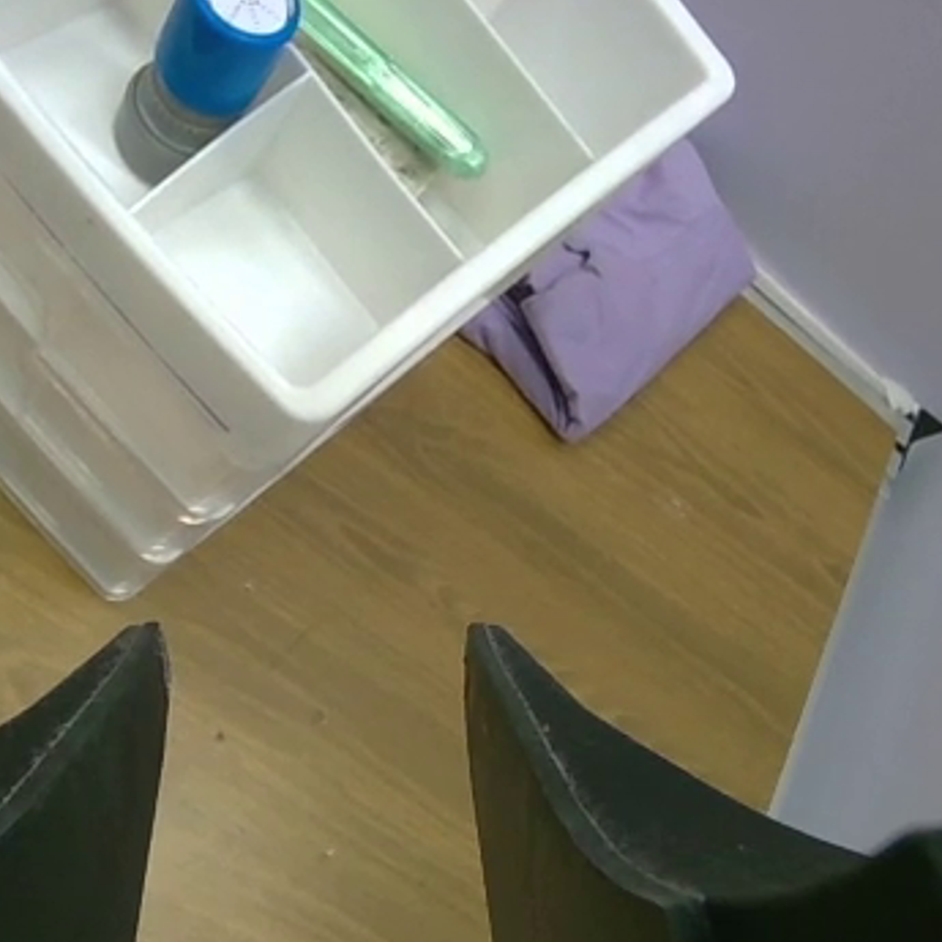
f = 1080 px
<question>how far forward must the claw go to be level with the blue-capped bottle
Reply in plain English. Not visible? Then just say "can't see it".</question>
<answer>About 157 mm along the axis.</answer>
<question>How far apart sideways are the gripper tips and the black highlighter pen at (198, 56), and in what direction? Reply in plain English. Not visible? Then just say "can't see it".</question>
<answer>can't see it</answer>
